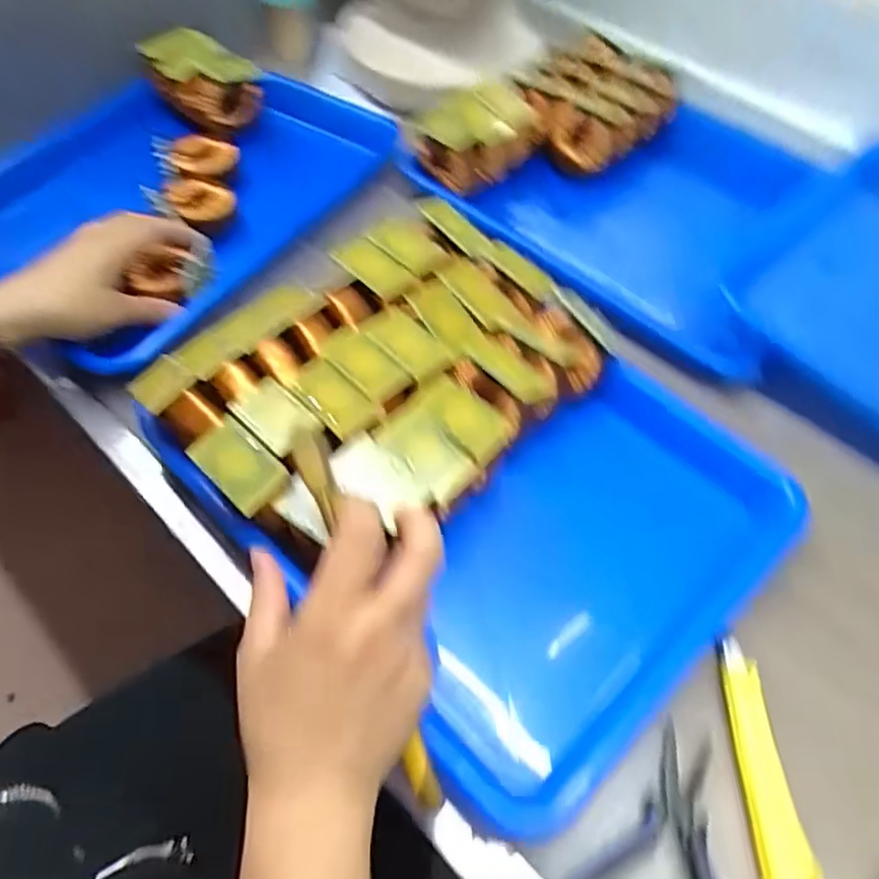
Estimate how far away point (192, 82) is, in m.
0.573
